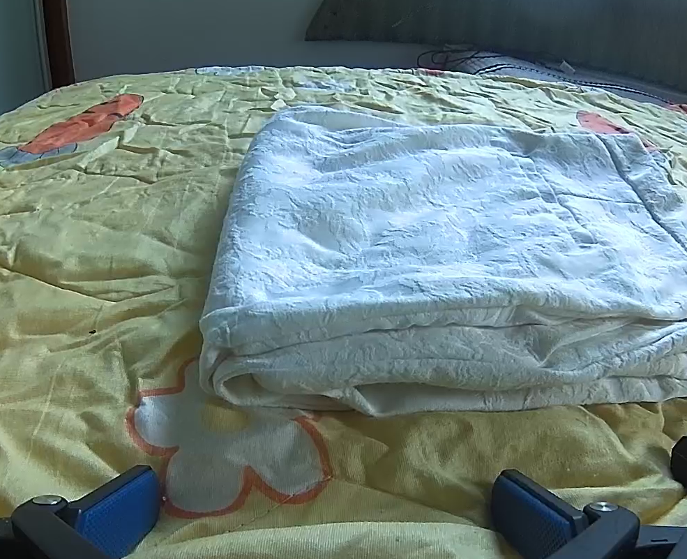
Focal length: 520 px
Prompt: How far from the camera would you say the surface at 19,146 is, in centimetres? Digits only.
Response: 42.3

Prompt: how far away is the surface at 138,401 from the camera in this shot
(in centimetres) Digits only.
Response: 15.9

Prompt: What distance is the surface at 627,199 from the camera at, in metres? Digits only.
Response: 0.282

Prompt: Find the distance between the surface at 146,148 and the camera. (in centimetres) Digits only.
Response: 38.5

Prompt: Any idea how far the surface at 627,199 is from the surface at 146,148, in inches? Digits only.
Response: 13.6

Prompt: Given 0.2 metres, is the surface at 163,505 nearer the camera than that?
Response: yes

